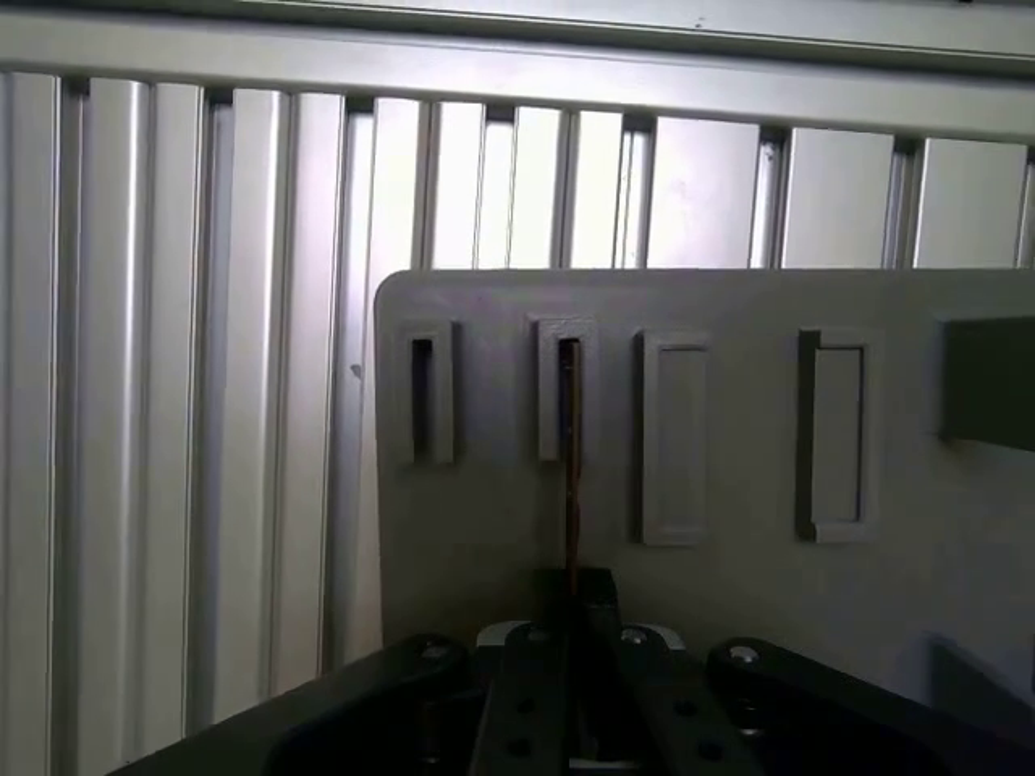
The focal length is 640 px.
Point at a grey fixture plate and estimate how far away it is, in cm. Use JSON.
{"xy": [940, 566], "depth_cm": 18.4}
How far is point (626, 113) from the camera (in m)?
0.181
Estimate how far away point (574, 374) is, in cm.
16.9
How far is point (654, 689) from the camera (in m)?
0.097
